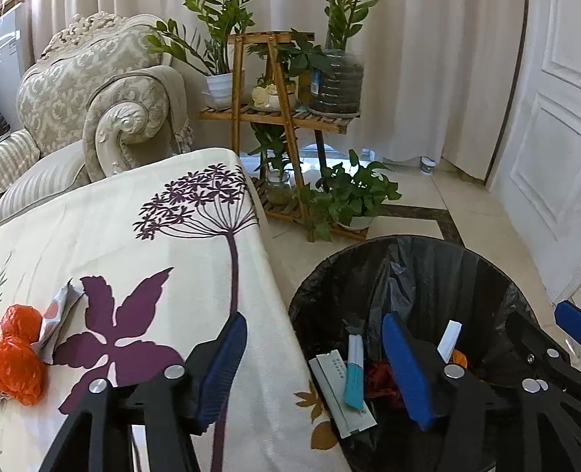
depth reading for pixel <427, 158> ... 148.1 cm.
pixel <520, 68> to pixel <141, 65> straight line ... 199.5 cm.
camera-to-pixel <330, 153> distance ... 149.4 cm.
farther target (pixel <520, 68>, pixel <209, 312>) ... Pixel <520, 68>.
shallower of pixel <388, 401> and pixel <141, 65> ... Pixel <388, 401>.
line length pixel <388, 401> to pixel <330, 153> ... 142.0 cm.
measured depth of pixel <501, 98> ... 103.8 cm.
